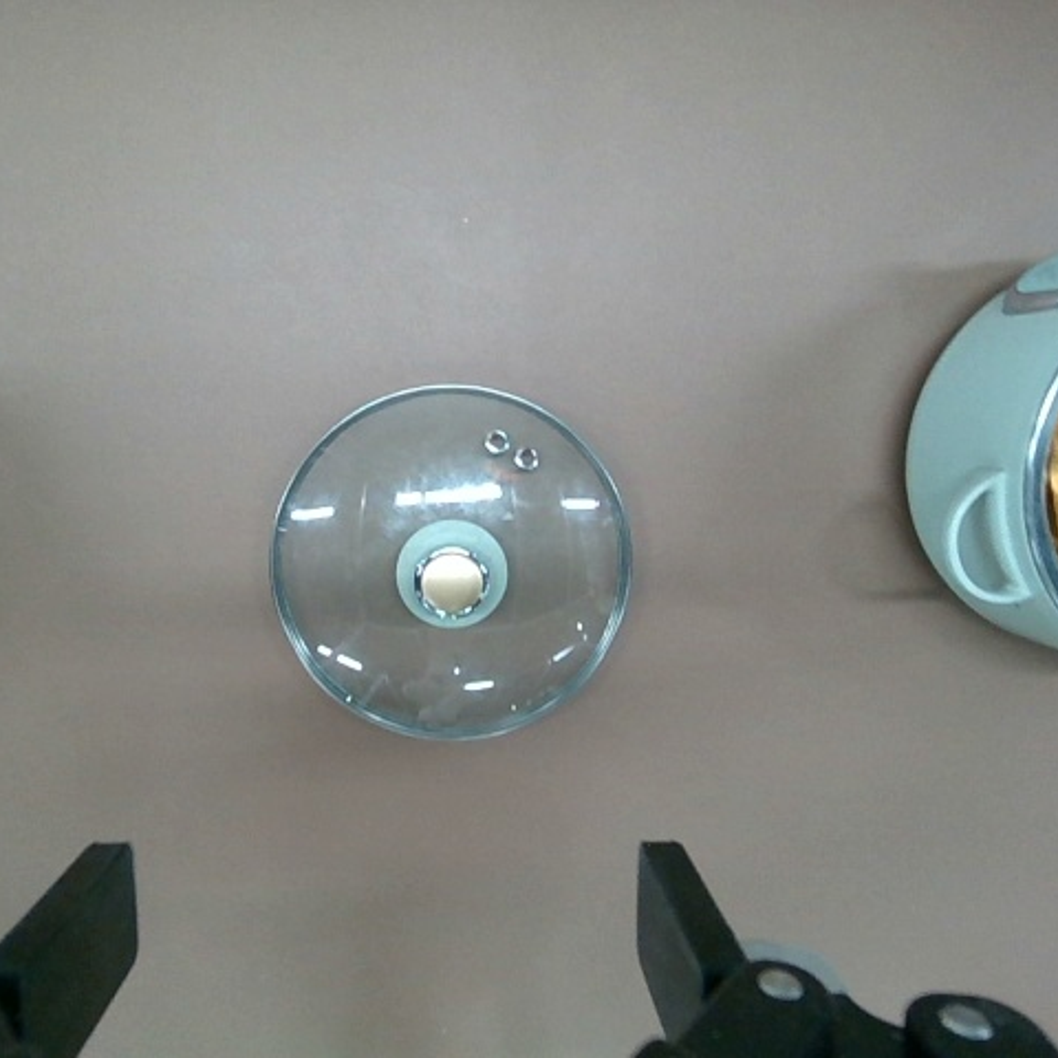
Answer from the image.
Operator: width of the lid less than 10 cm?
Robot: No
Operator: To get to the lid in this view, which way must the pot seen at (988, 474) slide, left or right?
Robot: Left
